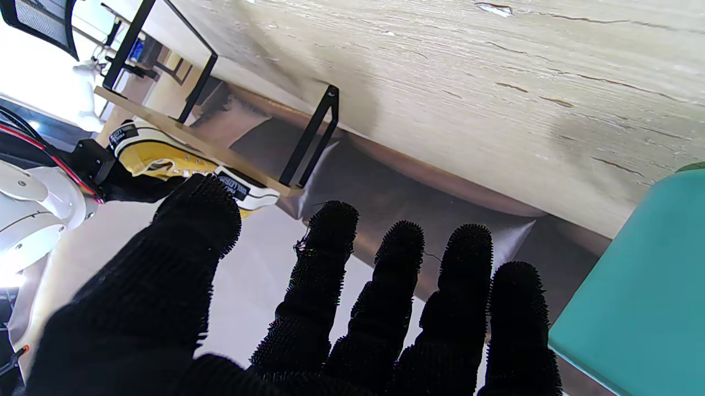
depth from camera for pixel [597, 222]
Approximately 368 millimetres.
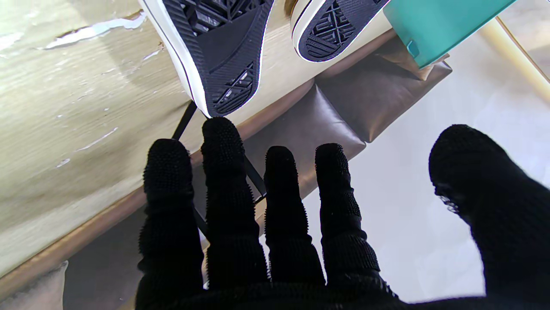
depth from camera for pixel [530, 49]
Approximately 716 millimetres.
